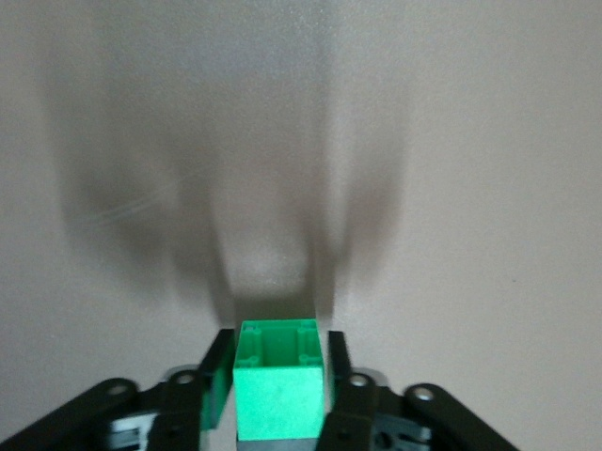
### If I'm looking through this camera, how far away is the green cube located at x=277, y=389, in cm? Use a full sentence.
The camera is separated from the green cube located at x=277, y=389 by 12.7 centimetres.

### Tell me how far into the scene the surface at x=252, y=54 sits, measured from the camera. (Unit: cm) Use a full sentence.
The camera is separated from the surface at x=252, y=54 by 13.9 centimetres.

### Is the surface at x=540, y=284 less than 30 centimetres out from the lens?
yes

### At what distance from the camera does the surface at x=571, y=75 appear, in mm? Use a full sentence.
Looking through the camera, the surface at x=571, y=75 is about 148 millimetres away.

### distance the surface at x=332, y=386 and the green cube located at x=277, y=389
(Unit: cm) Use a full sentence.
The vector from the surface at x=332, y=386 to the green cube located at x=277, y=389 has a length of 2.0 centimetres.

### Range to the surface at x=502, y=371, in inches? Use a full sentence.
Measured from the camera, the surface at x=502, y=371 is 7.5 inches away.

